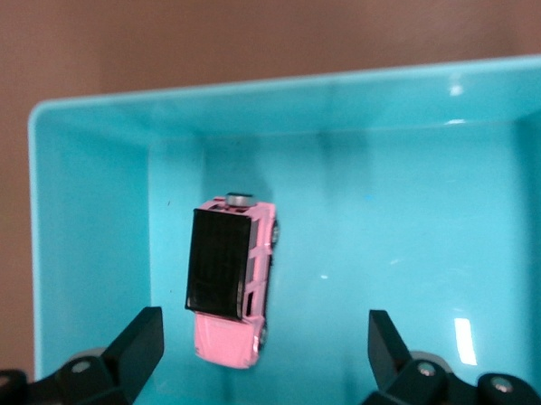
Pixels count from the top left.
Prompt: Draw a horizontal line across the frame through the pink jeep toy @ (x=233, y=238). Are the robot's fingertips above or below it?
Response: below

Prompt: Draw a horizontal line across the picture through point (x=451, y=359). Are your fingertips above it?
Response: yes

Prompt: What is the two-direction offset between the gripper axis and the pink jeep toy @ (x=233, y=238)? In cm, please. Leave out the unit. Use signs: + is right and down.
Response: -2.4, -2.4

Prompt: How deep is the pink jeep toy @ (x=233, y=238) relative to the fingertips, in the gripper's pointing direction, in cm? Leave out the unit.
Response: 5.5

